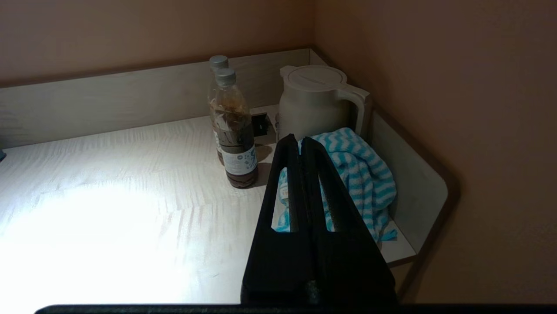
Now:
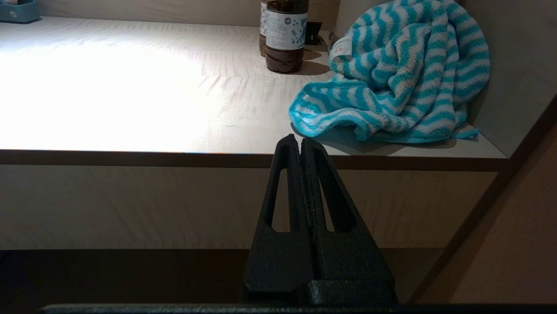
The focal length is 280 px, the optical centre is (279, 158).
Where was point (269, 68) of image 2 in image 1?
[231, 184]
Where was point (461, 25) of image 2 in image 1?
[371, 161]
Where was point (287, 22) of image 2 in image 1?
[239, 158]
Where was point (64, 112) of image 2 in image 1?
[79, 296]
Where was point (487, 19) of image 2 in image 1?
[388, 149]
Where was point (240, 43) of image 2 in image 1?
[200, 149]
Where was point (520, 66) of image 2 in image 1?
[413, 195]
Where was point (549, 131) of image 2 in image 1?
[437, 238]
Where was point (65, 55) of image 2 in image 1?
[50, 211]
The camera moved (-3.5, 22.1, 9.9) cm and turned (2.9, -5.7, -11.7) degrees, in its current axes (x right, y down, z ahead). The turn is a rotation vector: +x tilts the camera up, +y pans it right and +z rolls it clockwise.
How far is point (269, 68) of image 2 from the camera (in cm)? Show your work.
In image 1: (231, 184)
Lens distortion: small
Corrected for the turn = (231, 184) rotated by (-2.9, 5.7, 11.7) degrees = (253, 190)
Shift in y = 190 − 68 = 122 px
Pixels from centre = 190 − 158 = 32 px
Depth = (focal length × move down − pixels from centre × move ahead) / shift = (280 × 22.1 − 32 × 9.9) / 122 = (6188 − 316.8) / 122 = 5871.2 / 122 = 48.1 cm
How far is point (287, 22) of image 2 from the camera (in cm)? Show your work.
In image 1: (239, 158)
Lens distortion: small
Corrected for the turn = (239, 158) rotated by (-2.9, 5.7, 11.7) degrees = (266, 167)
Shift in y = 167 − 22 = 145 px
Pixels from centre = 167 − 158 = 9 px
Depth = (focal length × move down − pixels from centre × move ahead) / shift = (280 × 22.1 − 9 × 9.9) / 145 = (6188 − 89.1) / 145 = 6098.9 / 145 = 42.1 cm
